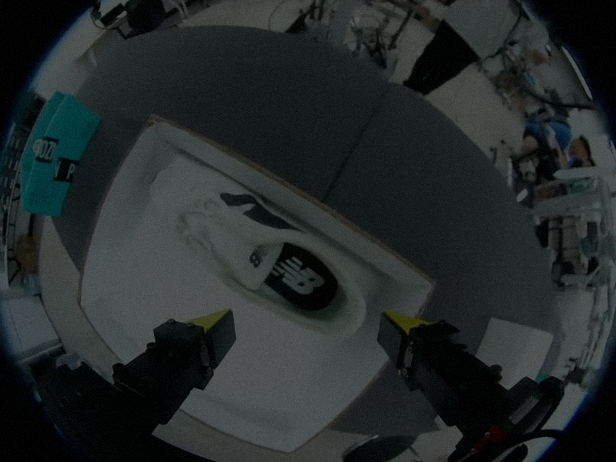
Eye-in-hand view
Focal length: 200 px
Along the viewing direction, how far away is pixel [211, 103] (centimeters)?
26.1
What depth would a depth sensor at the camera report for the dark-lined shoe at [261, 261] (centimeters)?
17.4
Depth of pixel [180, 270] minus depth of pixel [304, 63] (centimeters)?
-4.4
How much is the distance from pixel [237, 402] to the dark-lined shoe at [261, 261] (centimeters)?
24.0
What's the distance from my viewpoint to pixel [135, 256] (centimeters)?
23.1
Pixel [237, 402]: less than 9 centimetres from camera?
No.
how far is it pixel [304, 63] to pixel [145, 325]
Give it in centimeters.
54.7
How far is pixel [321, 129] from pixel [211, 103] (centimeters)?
19.7
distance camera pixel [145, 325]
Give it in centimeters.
22.6
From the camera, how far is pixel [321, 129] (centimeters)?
27.9
